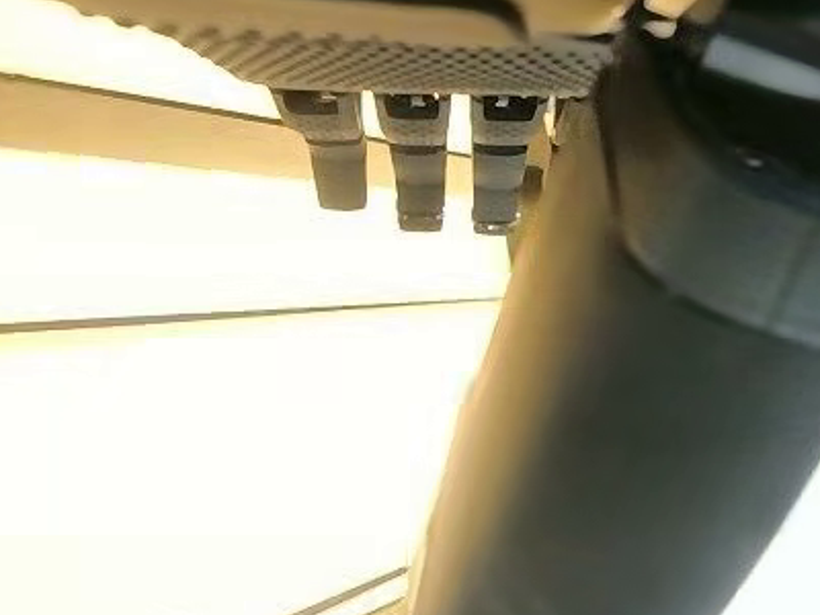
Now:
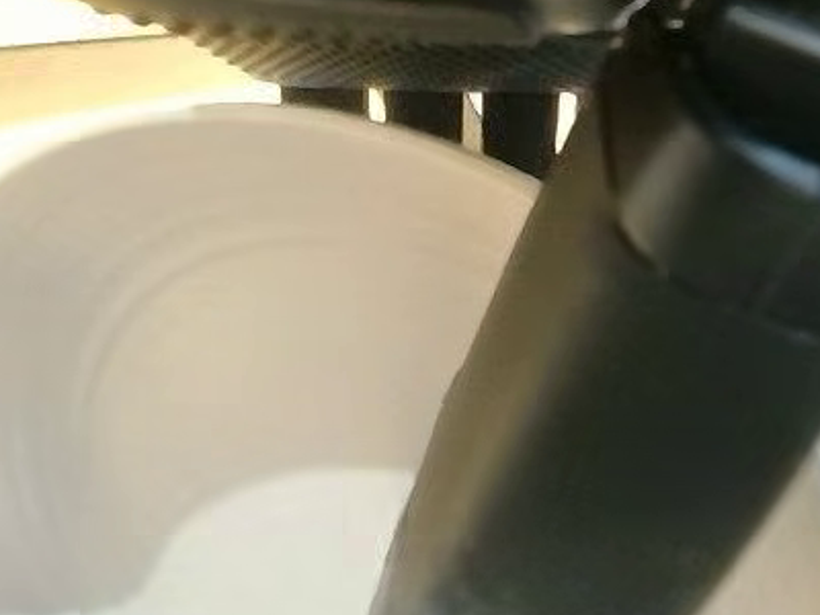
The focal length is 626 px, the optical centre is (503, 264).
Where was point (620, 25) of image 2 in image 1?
on the gripper
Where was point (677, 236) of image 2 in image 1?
on the gripper
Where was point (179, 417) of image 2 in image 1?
out of view
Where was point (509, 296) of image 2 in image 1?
moved
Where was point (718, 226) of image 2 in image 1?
on the gripper
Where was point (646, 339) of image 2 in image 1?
on the gripper
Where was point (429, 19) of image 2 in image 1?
on the gripper
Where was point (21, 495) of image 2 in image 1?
out of view
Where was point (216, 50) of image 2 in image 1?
on the gripper
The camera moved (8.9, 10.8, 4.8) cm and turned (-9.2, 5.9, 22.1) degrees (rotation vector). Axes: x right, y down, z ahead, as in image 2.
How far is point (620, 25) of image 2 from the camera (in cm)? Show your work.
In image 1: it moves with the camera, so can't triangulate
Depth by eye ≈ 5.9 cm
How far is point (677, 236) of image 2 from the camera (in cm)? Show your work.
In image 1: it moves with the camera, so can't triangulate
Depth by eye ≈ 5.1 cm
